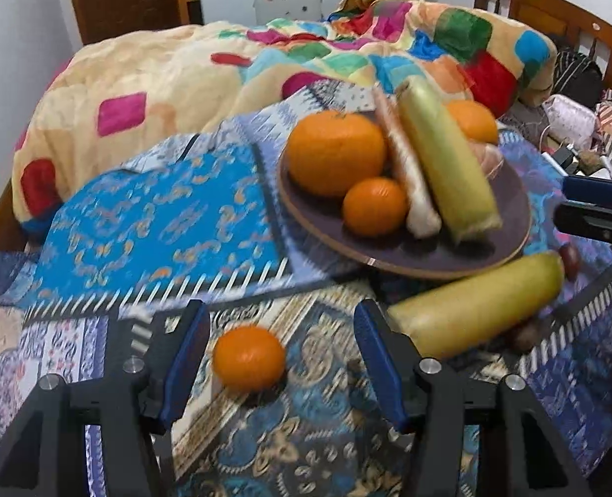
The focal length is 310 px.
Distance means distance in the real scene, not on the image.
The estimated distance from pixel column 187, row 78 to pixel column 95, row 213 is 33.3 cm.
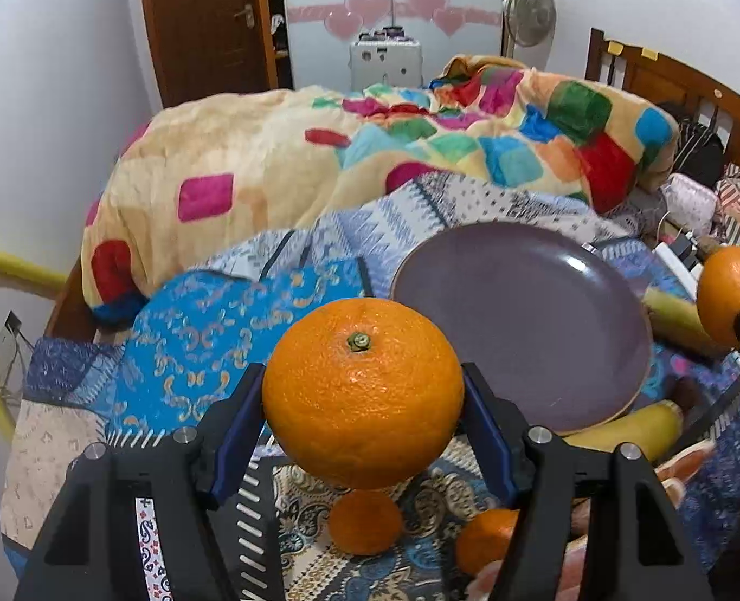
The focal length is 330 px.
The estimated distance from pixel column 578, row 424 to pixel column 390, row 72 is 168.3 cm.
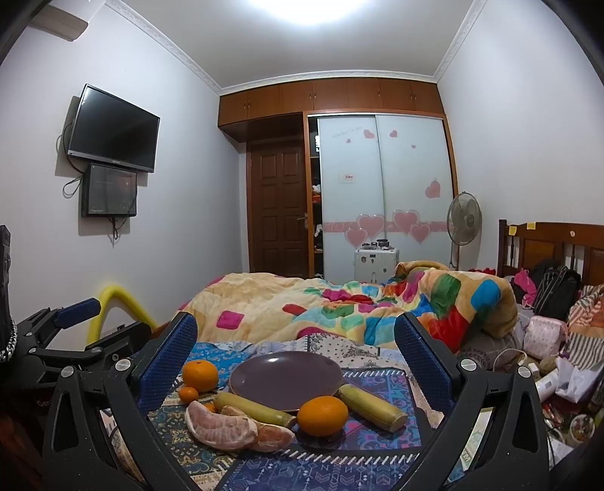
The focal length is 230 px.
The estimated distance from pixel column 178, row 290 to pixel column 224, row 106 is 211.5 cm.
